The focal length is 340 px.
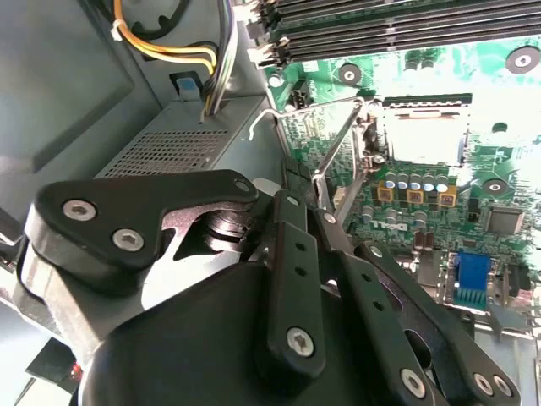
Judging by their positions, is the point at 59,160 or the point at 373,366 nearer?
the point at 373,366

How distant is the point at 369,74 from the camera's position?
6.77 inches

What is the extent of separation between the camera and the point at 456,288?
0.23 metres

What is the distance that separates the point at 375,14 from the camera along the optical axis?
146 mm

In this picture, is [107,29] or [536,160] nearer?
[536,160]

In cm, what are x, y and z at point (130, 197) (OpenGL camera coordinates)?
(-3.6, 0.1, -8.5)

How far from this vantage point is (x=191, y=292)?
0.07 m

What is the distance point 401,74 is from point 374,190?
0.284 ft

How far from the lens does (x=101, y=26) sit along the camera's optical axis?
0.22m

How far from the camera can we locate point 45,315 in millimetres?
84

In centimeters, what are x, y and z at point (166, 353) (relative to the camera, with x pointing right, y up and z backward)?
(-1.8, -2.6, -5.7)

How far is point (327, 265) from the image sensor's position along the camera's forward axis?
0.353 feet

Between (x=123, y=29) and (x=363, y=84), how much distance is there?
12.1 cm

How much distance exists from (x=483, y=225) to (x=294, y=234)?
176mm

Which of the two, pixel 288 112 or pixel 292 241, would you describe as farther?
pixel 288 112

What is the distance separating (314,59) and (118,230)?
0.448 ft

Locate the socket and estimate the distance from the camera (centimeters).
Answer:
(420, 136), 17.8 centimeters

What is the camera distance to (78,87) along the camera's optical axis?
0.20 metres
